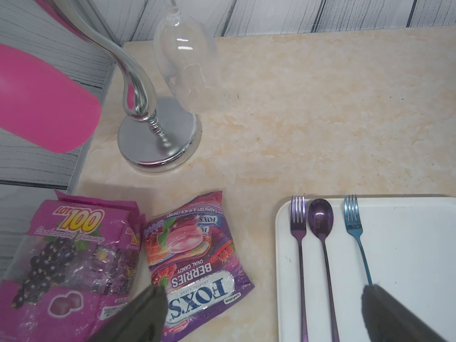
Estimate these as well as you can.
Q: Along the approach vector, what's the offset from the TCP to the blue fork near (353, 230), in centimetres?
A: 17.4
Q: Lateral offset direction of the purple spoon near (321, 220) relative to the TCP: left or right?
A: right
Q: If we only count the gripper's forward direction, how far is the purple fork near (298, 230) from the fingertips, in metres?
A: 0.175
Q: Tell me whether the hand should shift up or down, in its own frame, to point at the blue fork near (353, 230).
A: down
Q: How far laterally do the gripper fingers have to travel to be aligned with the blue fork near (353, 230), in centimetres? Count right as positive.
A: 14.3
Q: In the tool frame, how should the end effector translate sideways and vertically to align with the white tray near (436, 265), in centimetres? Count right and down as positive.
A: 25.1, 15.2
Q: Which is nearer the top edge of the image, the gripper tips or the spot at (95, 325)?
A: the gripper tips
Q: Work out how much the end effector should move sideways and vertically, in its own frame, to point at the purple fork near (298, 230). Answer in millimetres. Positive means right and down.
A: 63, 123
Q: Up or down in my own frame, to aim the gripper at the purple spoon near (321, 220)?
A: down
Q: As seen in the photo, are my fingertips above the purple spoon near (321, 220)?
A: no
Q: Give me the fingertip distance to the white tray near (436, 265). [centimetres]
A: 32.6
